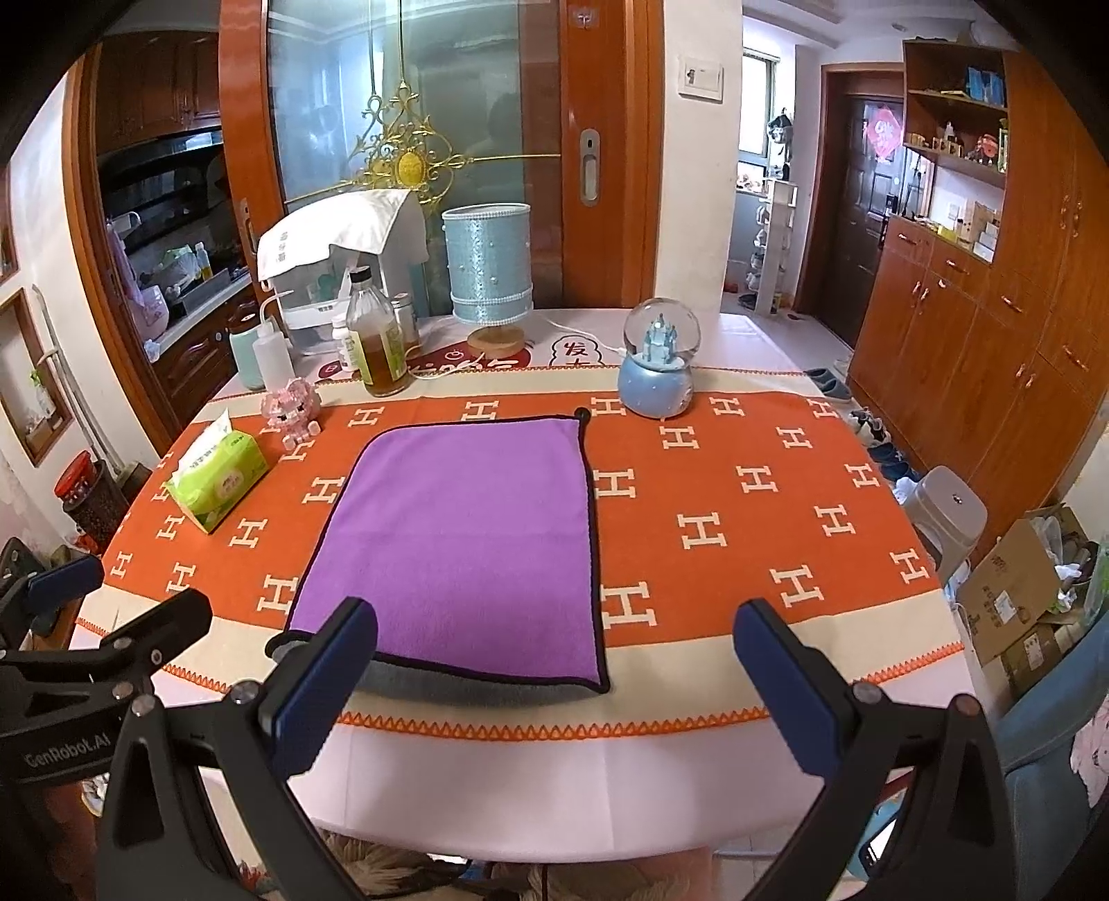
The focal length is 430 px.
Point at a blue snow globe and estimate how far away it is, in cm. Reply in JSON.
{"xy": [660, 330], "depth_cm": 49.3}
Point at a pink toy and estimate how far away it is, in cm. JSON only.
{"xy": [290, 408], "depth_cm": 50.3}
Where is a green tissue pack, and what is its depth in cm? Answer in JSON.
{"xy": [221, 464], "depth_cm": 41.4}
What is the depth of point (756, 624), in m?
0.101
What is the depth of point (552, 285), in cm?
83.4
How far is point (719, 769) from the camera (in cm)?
24.5
